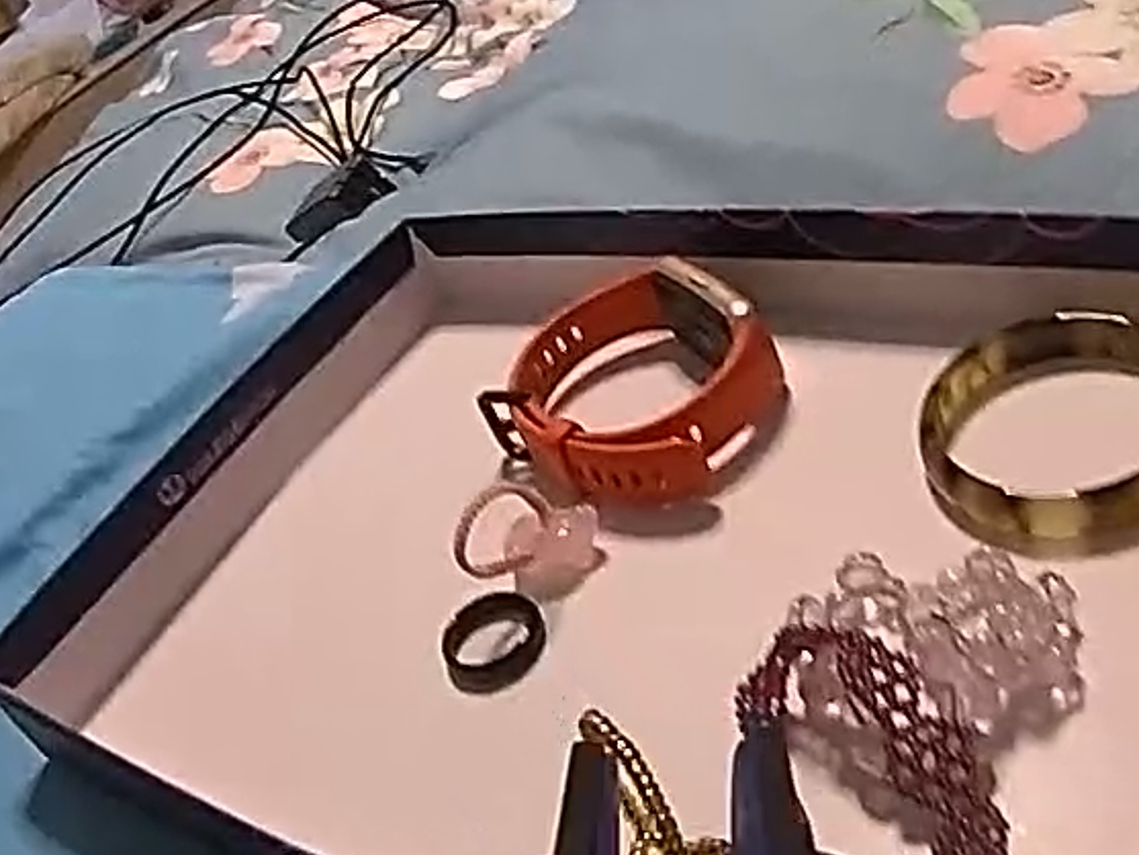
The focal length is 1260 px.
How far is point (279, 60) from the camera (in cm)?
103.4
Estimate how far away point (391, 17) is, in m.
1.057
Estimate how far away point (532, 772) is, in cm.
23.3
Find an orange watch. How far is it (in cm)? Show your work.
Pixel: (641, 463)
Opposite edges: (558, 483), (731, 289)
Apparent size = sqrt((731 - 558)^2 + (483 - 289)^2) = 260 px
Physical size ≈ 6.0 cm
Depth = focal length * physical size / apparent size = 1260 * 6.0 / 260 = 29.1 cm
